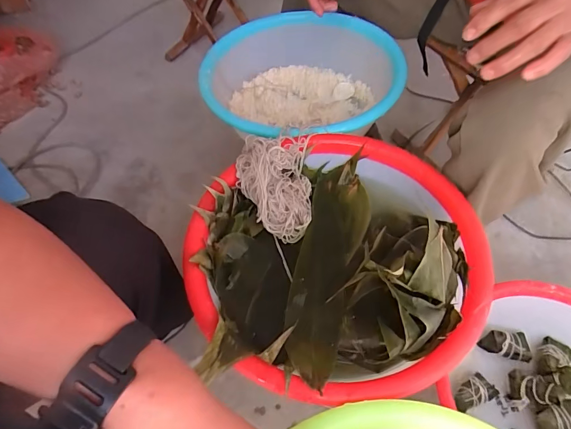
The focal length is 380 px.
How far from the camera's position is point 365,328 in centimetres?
44.9

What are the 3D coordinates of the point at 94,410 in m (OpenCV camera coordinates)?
(-0.122, 0.124, 0.244)

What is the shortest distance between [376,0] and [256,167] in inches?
20.68

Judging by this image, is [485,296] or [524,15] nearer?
[524,15]

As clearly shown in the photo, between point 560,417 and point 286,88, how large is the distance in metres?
0.75

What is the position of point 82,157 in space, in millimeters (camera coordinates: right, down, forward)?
(-557, -156, 1053)

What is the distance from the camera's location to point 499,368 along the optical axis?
68.7cm

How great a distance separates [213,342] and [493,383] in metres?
0.57

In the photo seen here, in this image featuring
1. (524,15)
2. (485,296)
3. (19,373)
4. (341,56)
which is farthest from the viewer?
(341,56)

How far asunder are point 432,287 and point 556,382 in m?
0.42

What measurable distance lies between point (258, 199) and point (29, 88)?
3.748 ft

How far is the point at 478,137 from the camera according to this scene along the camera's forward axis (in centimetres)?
44.4

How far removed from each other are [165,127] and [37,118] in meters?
0.39

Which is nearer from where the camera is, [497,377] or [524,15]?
[524,15]

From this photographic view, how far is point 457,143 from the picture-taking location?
18.87 inches

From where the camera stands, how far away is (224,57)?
2.692 feet

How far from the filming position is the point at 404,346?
0.40 metres

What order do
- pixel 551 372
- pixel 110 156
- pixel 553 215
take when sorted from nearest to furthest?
1. pixel 551 372
2. pixel 553 215
3. pixel 110 156

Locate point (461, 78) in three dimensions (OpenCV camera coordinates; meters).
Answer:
(0.380, -0.294, 0.828)

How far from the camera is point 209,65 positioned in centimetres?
70.4

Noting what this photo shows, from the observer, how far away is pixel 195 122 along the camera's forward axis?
1.31 m

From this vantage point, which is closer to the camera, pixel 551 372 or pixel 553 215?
pixel 551 372

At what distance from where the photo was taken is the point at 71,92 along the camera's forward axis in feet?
4.22
